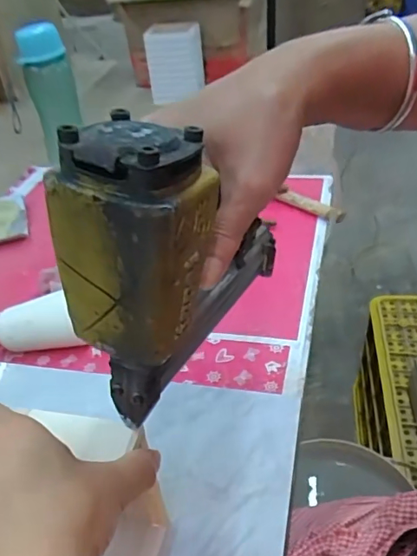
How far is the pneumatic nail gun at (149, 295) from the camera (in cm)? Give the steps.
Endpoints: (58, 127), (186, 364)
Actual size ≈ 15.8 cm
Apparent size = √((186 − 58)² + (364 − 127)²) = 269 px
Focal length ≈ 500 px
Distance from the camera = focal length × actual size / apparent size = 500 × 15.8 / 269 = 29.4 cm
